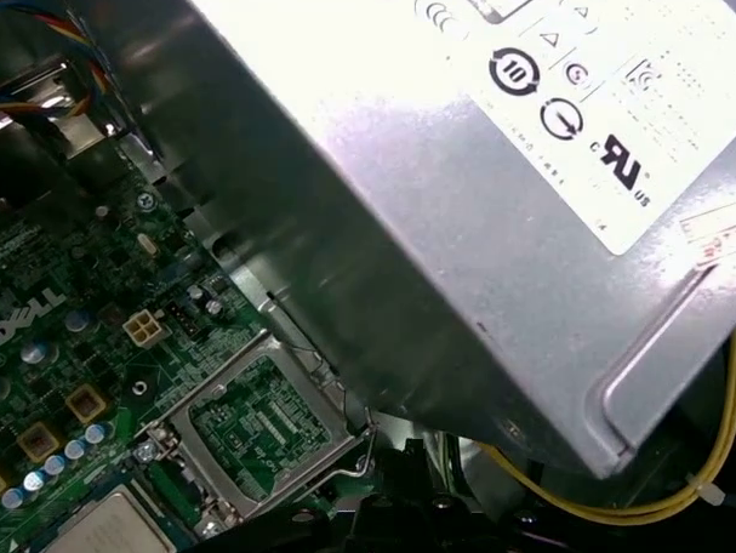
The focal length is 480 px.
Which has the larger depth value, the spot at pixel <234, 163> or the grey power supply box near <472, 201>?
That would be the spot at pixel <234, 163>.
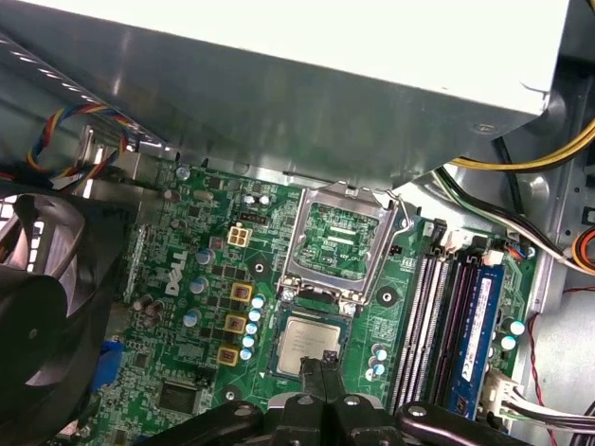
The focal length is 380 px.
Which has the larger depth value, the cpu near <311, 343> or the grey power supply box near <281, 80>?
That would be the cpu.
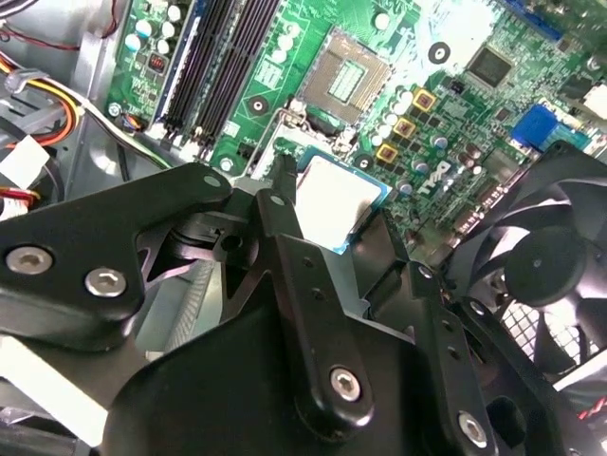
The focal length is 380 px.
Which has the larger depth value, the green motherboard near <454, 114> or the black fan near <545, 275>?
That would be the green motherboard.
